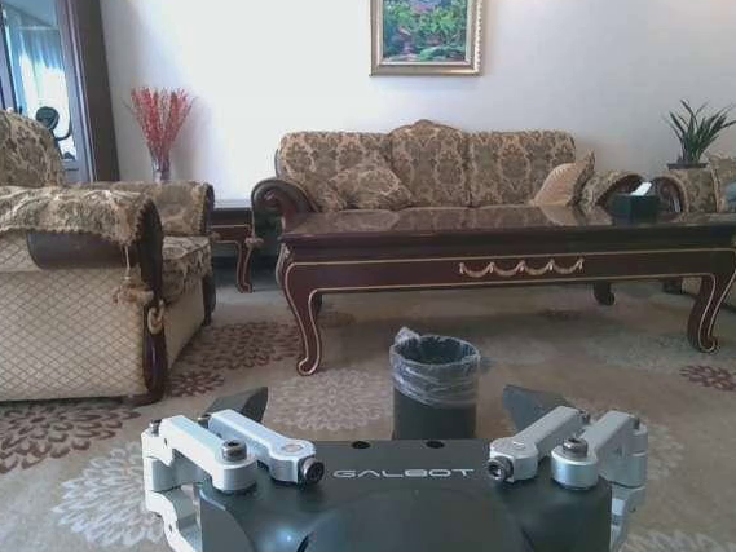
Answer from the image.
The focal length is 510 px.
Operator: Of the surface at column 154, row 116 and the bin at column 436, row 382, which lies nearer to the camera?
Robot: The bin at column 436, row 382
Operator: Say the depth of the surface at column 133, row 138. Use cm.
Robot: 353.5 cm
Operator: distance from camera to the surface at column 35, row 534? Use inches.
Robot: 40.1 in
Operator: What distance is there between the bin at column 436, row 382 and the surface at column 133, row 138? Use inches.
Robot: 125.2 in
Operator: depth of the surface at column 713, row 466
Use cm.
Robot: 123.0 cm
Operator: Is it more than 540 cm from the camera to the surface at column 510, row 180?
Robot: No
